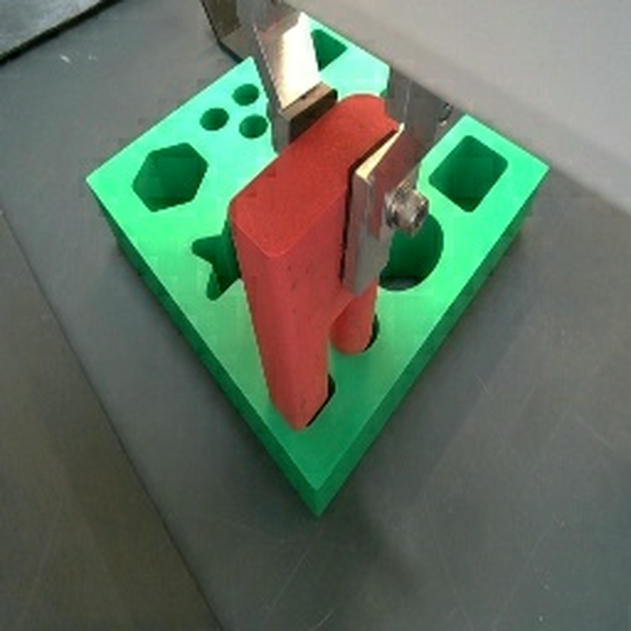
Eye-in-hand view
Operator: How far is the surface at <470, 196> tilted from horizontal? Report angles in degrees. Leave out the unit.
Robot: 89
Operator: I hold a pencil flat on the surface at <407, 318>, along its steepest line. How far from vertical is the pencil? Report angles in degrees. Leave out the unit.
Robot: 90
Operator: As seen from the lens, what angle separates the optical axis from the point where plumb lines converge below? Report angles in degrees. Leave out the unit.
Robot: 33
